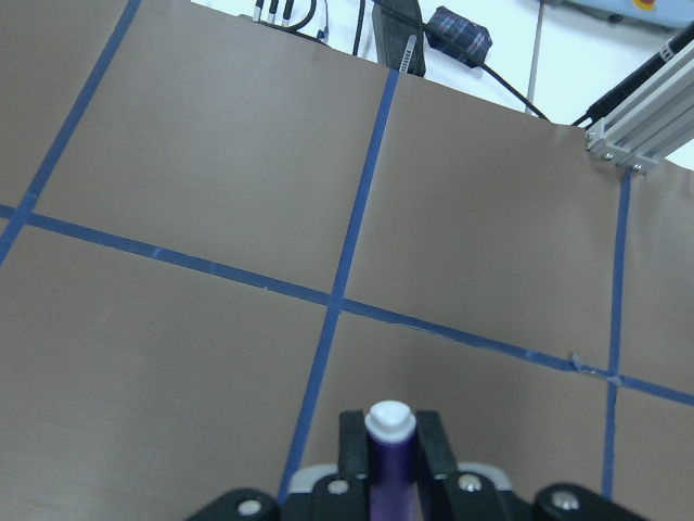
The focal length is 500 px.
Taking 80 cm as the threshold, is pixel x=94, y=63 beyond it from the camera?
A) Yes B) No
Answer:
B
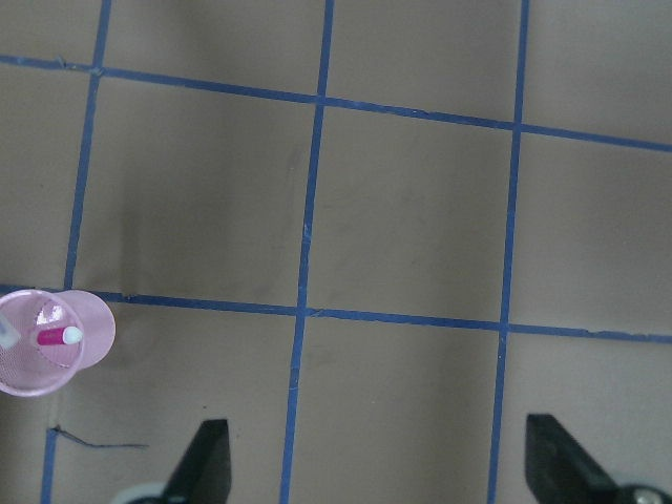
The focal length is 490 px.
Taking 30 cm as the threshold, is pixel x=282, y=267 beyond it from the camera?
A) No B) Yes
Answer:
B
